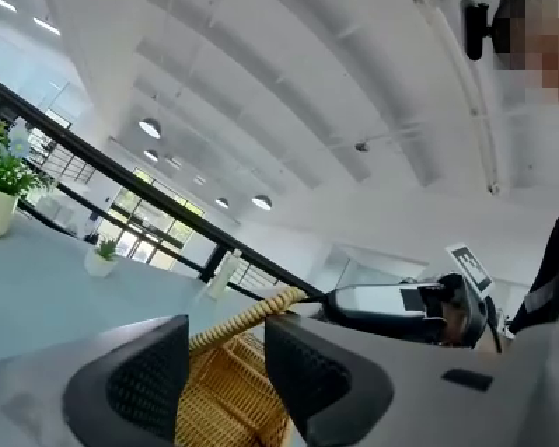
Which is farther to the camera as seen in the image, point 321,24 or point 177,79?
point 177,79

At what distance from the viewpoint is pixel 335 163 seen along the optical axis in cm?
459.5

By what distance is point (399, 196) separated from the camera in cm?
408.3

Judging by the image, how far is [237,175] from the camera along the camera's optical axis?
21.585ft

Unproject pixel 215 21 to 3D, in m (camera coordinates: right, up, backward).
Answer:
(-0.811, 3.138, -2.370)

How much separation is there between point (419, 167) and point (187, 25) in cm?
447.4

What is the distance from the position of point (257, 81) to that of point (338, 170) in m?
2.563

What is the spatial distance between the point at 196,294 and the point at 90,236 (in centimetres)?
714.3

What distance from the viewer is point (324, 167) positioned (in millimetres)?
4878

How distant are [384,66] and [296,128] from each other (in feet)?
6.981

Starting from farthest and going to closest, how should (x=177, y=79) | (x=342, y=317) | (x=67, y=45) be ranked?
(x=177, y=79) > (x=67, y=45) > (x=342, y=317)

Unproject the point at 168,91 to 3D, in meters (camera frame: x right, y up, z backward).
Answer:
(-2.506, 3.193, -4.030)

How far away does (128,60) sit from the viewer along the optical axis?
3.003 metres

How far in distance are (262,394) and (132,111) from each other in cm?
698.9

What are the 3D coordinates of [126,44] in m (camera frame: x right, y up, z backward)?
(-2.695, 3.476, -2.526)

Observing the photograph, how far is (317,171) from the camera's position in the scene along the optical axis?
5164 millimetres

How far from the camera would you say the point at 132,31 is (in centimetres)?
236.4

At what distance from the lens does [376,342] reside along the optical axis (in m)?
0.074

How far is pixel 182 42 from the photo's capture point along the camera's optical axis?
9.151 feet

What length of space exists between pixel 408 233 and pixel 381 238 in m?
0.490

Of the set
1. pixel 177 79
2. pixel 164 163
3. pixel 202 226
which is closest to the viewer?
pixel 202 226

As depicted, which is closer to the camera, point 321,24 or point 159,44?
point 321,24
